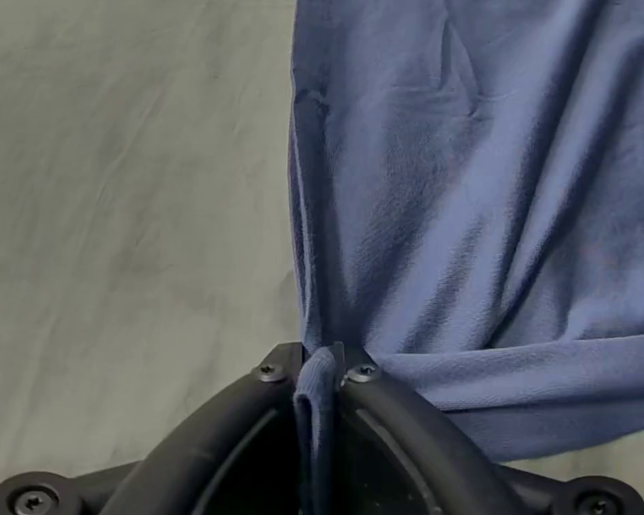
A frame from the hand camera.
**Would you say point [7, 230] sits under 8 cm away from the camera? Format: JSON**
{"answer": false}

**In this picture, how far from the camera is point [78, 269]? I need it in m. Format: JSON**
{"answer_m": 0.149}

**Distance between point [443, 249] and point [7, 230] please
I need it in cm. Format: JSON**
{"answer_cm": 20.3}

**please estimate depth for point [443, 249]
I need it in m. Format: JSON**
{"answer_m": 0.142}

